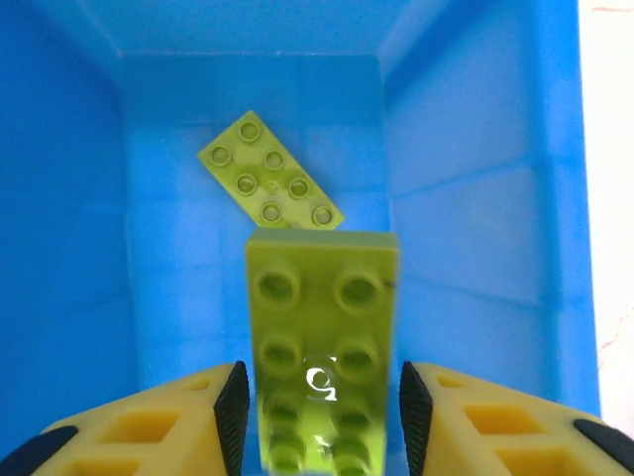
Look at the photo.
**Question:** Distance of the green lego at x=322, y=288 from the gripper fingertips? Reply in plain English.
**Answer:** Close to 1.1 inches.

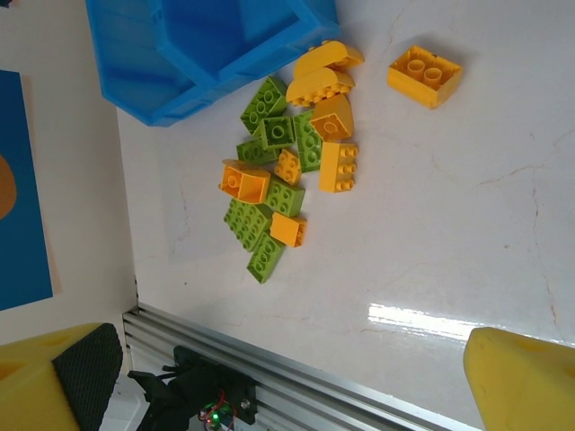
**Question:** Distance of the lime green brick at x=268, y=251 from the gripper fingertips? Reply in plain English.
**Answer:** Close to 13.6 inches.

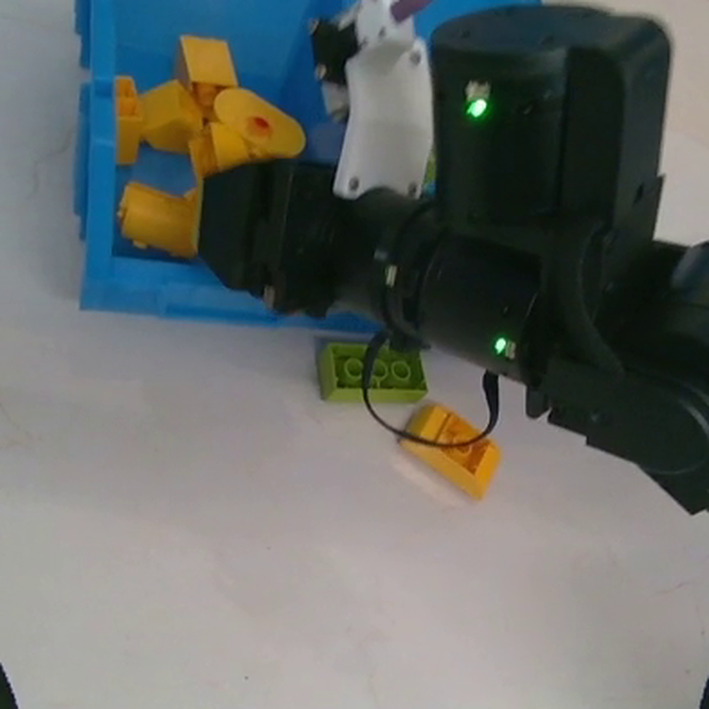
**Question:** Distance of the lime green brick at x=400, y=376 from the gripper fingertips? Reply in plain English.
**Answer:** Close to 14.3 inches.

